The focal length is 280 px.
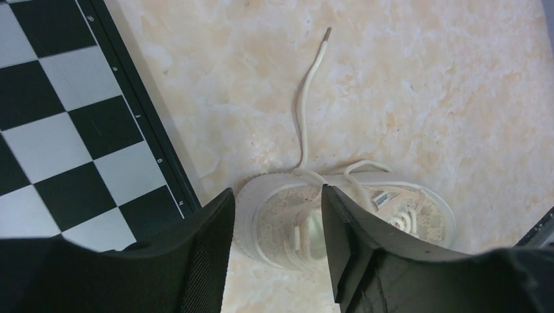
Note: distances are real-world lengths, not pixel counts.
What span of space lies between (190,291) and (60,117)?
0.17 m

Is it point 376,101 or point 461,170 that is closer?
point 376,101

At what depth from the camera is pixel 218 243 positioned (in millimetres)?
112

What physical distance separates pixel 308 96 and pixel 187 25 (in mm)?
129

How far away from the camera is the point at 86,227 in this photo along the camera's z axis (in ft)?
0.62

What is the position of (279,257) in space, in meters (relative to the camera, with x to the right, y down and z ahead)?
(-0.001, 0.075, 0.207)

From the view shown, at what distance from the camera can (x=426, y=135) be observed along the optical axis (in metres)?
0.36

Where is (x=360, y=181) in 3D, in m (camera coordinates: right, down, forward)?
(0.074, 0.024, 0.264)

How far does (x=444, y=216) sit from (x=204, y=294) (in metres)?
0.29

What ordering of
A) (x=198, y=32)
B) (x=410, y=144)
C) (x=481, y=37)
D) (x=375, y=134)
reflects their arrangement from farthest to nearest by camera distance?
(x=481, y=37) > (x=410, y=144) > (x=375, y=134) > (x=198, y=32)

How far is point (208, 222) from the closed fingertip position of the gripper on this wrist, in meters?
0.06

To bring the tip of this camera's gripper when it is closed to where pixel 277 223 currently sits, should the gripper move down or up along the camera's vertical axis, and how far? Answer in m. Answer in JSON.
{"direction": "down", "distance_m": 0.030}

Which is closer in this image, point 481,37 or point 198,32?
point 198,32

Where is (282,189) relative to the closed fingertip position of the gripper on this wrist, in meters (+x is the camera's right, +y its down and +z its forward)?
(0.001, 0.006, 0.072)

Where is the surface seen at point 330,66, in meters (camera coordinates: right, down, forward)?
(0.052, -0.096, 0.301)

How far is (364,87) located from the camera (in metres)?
0.32

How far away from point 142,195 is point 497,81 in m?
0.52

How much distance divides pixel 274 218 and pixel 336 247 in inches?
3.42

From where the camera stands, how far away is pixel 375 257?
0.08 metres

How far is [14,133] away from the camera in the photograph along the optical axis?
0.17m

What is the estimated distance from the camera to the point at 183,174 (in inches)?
8.49

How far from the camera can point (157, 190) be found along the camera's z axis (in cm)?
20.8

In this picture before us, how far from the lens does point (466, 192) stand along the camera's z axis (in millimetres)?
399

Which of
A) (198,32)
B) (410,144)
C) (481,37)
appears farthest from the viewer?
(481,37)

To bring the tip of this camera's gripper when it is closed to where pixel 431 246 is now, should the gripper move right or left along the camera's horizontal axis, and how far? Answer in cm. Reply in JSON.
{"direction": "right", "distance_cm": 4.3}

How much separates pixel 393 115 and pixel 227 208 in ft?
0.91

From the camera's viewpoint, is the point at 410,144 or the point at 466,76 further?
the point at 466,76
